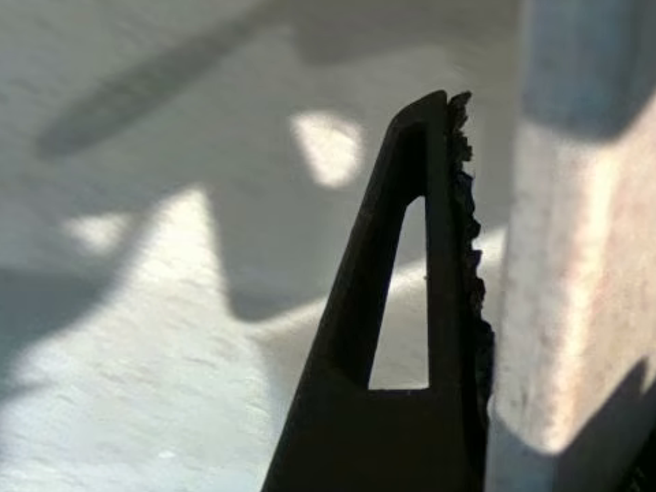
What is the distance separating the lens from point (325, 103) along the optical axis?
24.4 centimetres

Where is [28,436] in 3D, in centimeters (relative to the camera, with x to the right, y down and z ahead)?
(-10.2, 6.4, 32.2)

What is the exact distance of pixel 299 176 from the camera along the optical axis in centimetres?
26.4

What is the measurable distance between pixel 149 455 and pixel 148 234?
4.88 inches

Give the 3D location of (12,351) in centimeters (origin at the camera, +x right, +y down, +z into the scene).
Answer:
(-9.5, 3.1, 28.5)

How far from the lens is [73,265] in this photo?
26.6 cm

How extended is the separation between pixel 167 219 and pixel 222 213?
16mm

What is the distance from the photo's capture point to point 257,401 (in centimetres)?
35.0

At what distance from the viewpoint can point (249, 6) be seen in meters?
0.21

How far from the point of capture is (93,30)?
20.9 centimetres

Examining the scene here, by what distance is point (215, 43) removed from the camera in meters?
0.22

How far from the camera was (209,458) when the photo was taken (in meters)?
0.37

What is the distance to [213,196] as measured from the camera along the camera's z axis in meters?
0.26

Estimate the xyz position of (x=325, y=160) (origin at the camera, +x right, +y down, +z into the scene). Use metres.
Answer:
(0.000, -0.026, 0.261)
